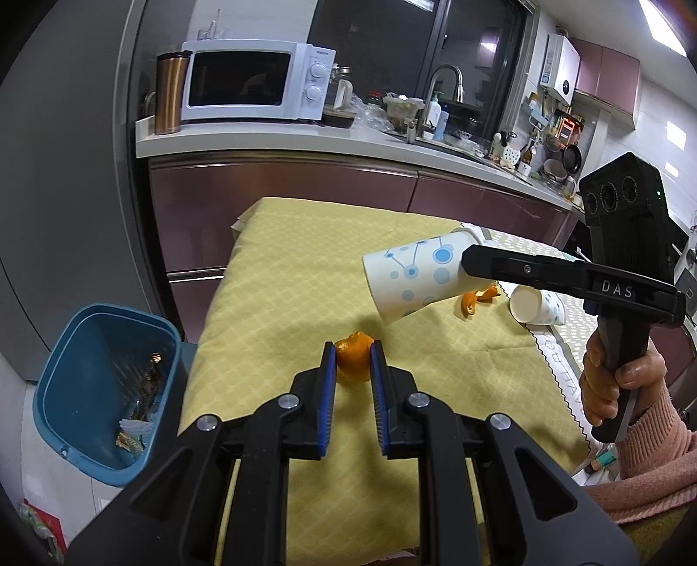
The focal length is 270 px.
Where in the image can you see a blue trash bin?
(109, 392)

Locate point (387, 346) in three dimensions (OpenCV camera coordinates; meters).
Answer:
(0.034, 0.057, 0.238)

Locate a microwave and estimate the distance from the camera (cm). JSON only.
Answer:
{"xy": [257, 81], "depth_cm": 57.2}

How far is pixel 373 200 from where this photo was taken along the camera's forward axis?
30.01 inches

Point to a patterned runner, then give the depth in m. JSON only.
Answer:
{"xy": [562, 370], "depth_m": 0.254}

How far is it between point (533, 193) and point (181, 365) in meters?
1.490

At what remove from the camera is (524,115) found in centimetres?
139.9

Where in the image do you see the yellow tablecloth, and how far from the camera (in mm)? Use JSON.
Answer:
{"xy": [296, 279], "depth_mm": 283}

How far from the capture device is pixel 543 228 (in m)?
1.360

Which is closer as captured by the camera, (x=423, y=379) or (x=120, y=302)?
(x=423, y=379)

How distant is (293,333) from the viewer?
22.7 cm

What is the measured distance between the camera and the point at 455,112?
1419 mm

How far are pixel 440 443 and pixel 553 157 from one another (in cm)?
272.5

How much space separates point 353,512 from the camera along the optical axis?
0.400 ft

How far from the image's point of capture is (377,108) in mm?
1005

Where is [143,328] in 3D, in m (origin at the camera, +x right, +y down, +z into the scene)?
(-0.255, 0.055, 0.255)

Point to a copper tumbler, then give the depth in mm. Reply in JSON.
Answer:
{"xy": [170, 94], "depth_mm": 389}

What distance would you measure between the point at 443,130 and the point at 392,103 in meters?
0.407

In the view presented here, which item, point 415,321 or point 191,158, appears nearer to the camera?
point 415,321

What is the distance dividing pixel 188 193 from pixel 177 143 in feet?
0.439

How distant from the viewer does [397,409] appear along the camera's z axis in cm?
8.3

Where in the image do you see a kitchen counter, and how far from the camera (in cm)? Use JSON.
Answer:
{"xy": [305, 144], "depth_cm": 57.6}

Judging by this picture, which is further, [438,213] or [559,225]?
[559,225]
